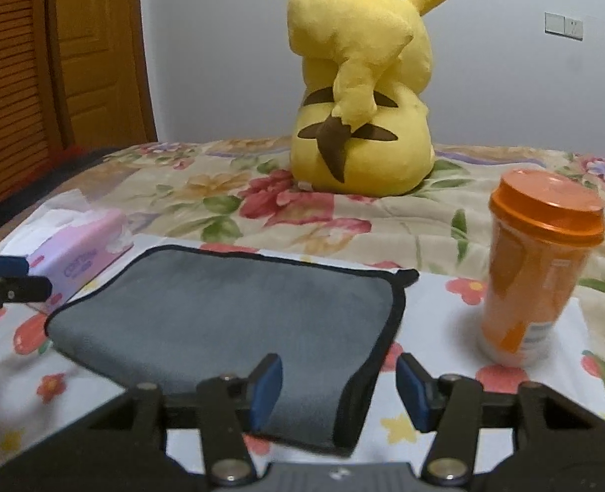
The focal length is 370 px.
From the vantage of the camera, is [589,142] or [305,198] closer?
[305,198]

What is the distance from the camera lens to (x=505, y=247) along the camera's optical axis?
20.9 centimetres

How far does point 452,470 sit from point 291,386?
0.574ft

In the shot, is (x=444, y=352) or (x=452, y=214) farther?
(x=452, y=214)

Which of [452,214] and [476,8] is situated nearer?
[452,214]

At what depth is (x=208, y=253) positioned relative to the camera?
405 millimetres

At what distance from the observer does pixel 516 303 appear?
21.2cm

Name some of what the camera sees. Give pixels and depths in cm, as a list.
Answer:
- wooden door (91, 48): 132.8 cm
- orange lidded cup (539, 267): 18.8 cm

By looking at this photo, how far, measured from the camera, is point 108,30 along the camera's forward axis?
54.90 inches

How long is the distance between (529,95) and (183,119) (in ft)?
5.429

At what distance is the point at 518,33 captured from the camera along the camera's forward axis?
1.097 metres

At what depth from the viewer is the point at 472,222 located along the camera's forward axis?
47.4cm

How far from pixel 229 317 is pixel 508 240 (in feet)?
0.720

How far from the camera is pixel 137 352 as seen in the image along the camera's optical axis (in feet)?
0.837

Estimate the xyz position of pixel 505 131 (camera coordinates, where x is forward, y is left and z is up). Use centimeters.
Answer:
(131.2, -82.5, 49.3)

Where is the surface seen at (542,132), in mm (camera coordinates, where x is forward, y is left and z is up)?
(1247, -977, 497)

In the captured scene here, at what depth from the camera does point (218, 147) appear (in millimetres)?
912

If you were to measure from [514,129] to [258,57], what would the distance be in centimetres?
115.8
